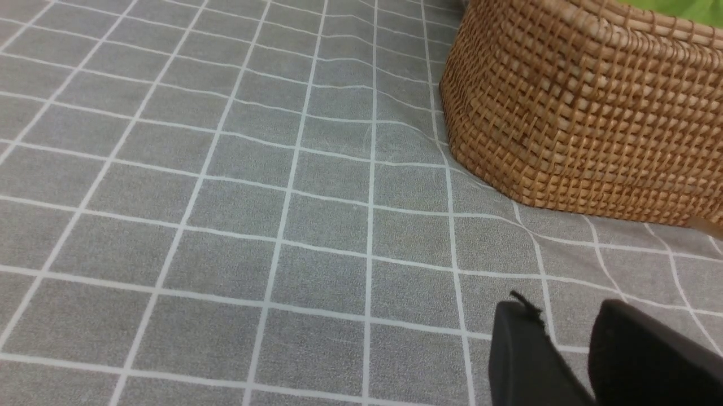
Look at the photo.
Find the real distance, not the image one, between point (304, 306) and point (19, 194). I need it in cm.
About 14.8 cm.

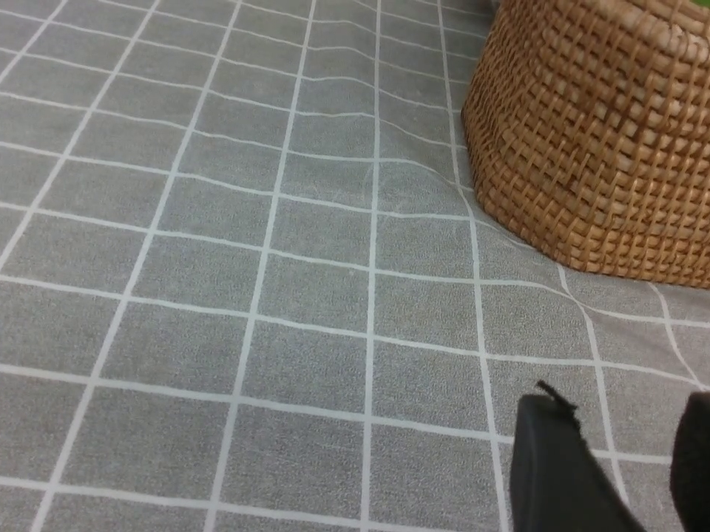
Find the real distance, not the image one, between point (163, 151) and point (359, 485). I need it in cm.
About 18.8 cm.

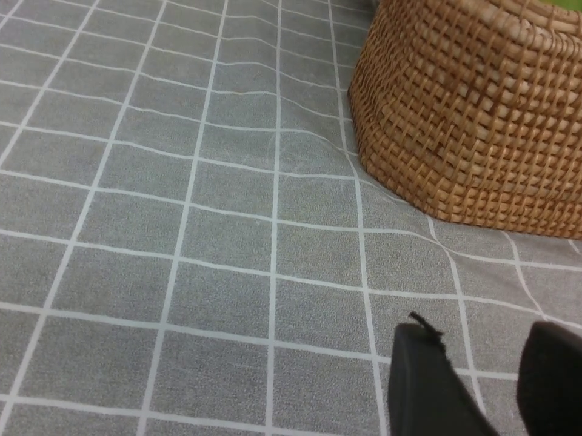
Find the real distance, not the image one, between point (514, 31) and point (542, 386). I need it in cm.
About 20.0 cm.

